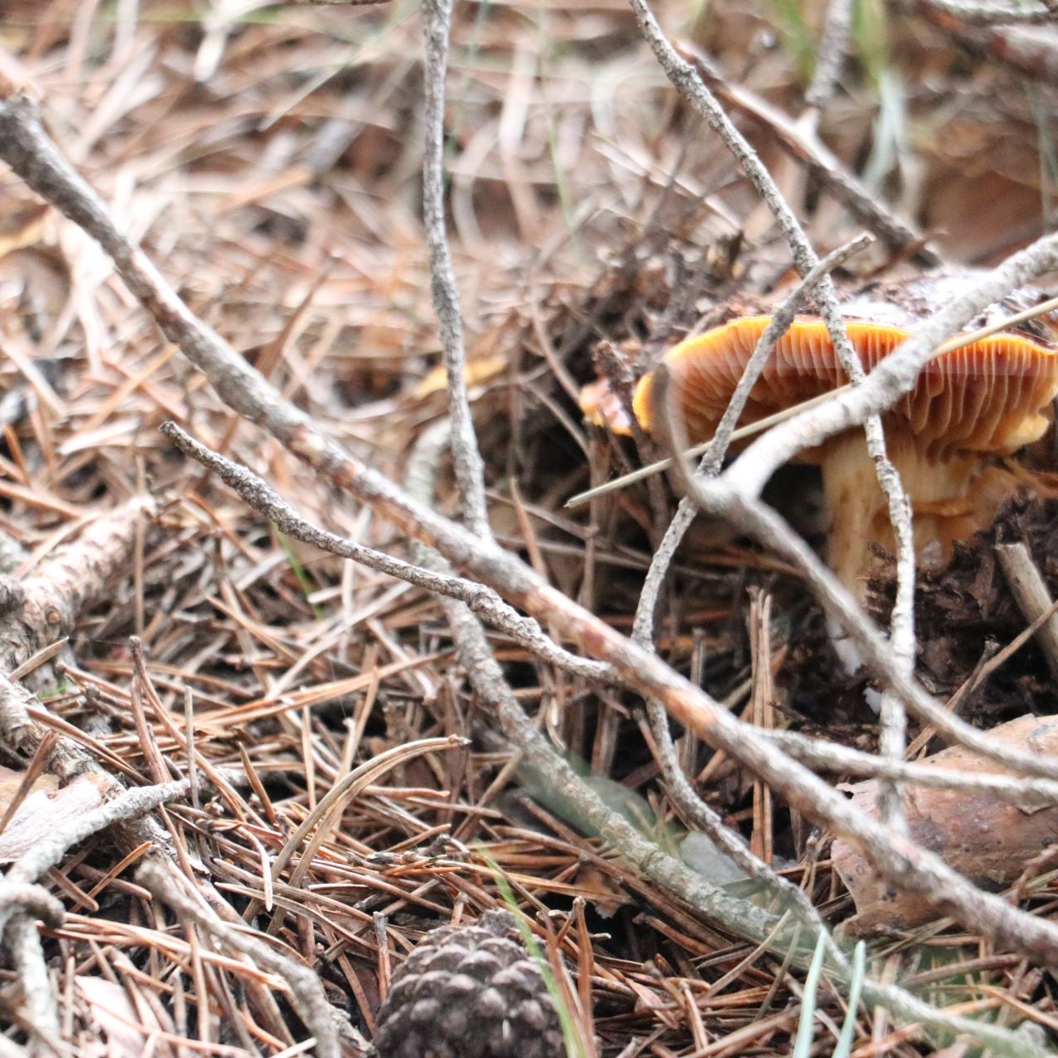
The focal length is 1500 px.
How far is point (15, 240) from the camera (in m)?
0.388
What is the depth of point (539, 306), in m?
0.376
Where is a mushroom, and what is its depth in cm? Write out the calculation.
Position in the image: (922, 426)
Edges: (640, 383), (1036, 440)
Span in the image = sqrt((1036 - 640)**2 + (440 - 383)**2) = 400 px
Physical span ~ 8.3 cm
Distance = focal length * physical span / span in the image = 1500 * 8.3 / 400 = 31.1 cm
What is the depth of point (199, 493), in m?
0.348
